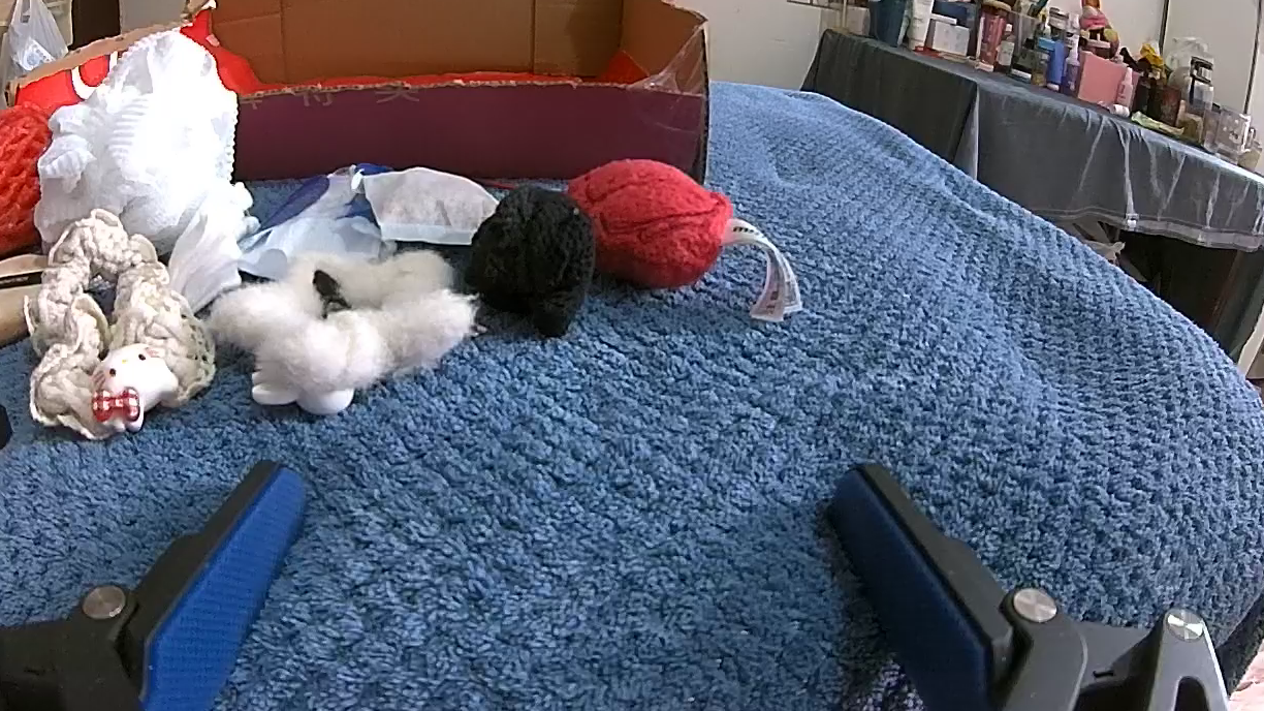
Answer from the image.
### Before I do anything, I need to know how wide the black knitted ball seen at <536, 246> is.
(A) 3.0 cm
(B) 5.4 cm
(A) 3.0 cm

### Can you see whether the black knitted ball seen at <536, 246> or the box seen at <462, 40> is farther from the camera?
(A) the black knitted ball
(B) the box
(B) the box

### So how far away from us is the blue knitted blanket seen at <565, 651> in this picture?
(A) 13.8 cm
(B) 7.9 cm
(B) 7.9 cm

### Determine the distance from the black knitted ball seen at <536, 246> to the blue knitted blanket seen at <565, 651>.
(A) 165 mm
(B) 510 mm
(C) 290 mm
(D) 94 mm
(D) 94 mm

